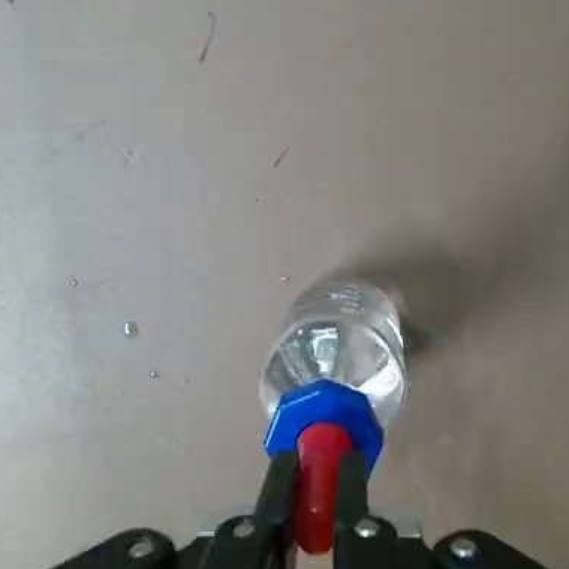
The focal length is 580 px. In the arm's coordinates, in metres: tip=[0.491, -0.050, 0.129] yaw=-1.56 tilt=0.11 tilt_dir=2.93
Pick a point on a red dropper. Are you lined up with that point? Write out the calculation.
Red dropper: at (324, 440)
Spot straight below the gripper: (322, 481)
Gap right in the image ≈ 0.000 m
Gap up in the image ≈ 0.008 m
Image right, in the arm's axes = (cos(yaw), sin(yaw)) = (cos(-1.56), sin(-1.56)) = (0.011, -1.000)
Image up, in the arm's axes = (-sin(yaw), cos(yaw)) = (1.000, 0.011)
Move = gap right · image right + gap up · image up = 0.000 · (0.011, -1.000) + 0.008 · (1.000, 0.011) = (0.008, 0.000) m
Goal = tip + move = (0.491, -0.050) + (0.008, 0.000) = (0.499, -0.050) m
Length of the move = √(0.008² + 0.000²) = 0.008 m
Lined up (within 0.02 m)? 0.008 < 0.02, so yes
